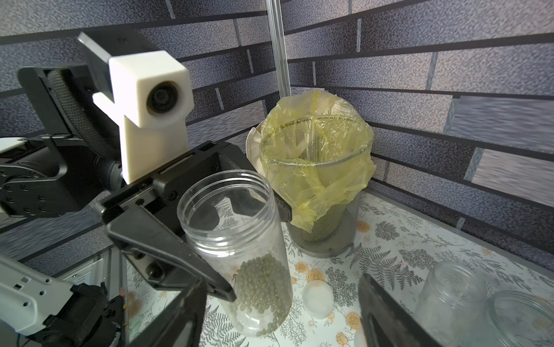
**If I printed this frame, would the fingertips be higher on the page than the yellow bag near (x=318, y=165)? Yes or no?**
no

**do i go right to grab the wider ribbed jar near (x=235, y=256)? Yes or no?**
no

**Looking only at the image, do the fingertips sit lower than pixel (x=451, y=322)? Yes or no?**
no

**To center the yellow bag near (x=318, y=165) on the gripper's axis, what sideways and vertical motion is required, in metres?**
right: 0.063 metres; down: 0.044 metres

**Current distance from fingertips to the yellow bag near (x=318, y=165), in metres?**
0.248 metres

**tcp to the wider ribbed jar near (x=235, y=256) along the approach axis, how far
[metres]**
0.019 metres

